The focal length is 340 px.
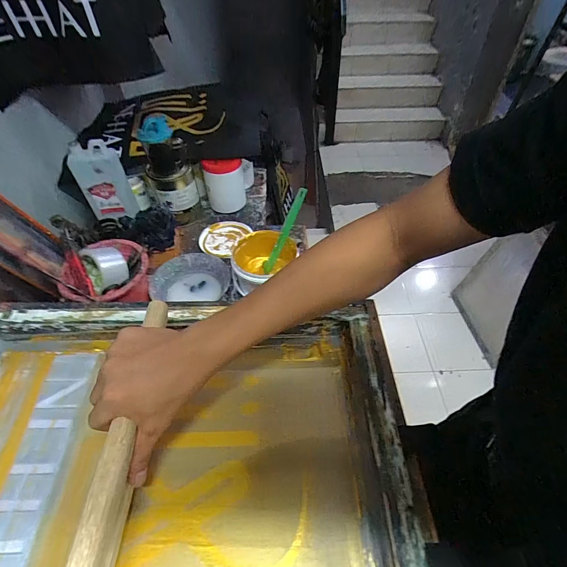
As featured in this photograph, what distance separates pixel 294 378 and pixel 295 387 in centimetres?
1.2

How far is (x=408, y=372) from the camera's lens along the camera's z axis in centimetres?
147.5

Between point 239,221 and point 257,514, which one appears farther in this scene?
point 239,221

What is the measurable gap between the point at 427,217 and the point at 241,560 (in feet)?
1.21

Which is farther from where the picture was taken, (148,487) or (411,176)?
(411,176)

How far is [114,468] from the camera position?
0.887 ft

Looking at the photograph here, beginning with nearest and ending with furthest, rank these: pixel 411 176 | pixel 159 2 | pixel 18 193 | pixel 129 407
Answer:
pixel 129 407 → pixel 18 193 → pixel 159 2 → pixel 411 176

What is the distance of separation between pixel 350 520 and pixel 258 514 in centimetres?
9.4

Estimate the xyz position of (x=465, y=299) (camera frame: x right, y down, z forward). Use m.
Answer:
(0.838, 0.073, 1.549)

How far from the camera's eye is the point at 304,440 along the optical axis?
393 mm

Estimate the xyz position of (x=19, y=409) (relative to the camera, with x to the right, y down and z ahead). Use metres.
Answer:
(-0.324, 0.154, 0.412)

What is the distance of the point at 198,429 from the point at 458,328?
1456 millimetres

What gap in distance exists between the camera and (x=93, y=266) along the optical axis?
642 millimetres

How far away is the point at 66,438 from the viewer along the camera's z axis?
0.39 metres

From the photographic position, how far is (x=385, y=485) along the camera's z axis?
33.4 cm

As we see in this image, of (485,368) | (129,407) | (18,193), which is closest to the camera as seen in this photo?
(129,407)

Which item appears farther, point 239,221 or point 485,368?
point 485,368

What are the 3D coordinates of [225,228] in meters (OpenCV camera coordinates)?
(-0.149, -0.143, 0.864)

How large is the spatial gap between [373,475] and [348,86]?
2689 mm

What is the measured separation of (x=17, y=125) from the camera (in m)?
0.73

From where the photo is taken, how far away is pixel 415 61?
2.34 metres

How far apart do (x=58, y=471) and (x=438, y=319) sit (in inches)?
61.05

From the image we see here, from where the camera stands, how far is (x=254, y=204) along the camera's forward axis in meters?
0.96
